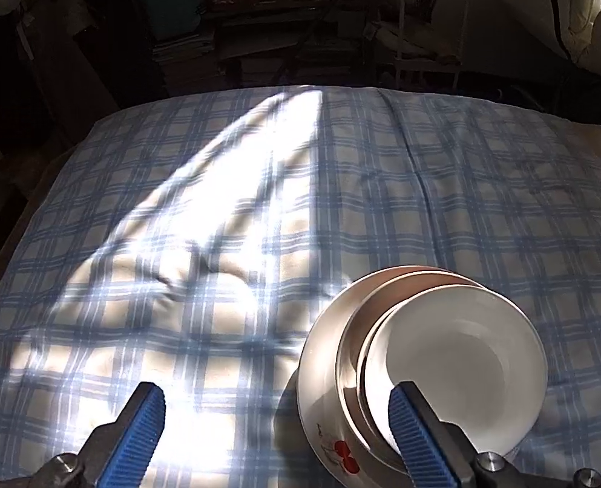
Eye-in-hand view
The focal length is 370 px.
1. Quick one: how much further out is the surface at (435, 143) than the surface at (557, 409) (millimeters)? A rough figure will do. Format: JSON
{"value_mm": 215}
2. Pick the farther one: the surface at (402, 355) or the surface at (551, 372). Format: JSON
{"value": "surface at (551, 372)"}
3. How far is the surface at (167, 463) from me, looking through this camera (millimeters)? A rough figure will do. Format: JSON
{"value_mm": 237}
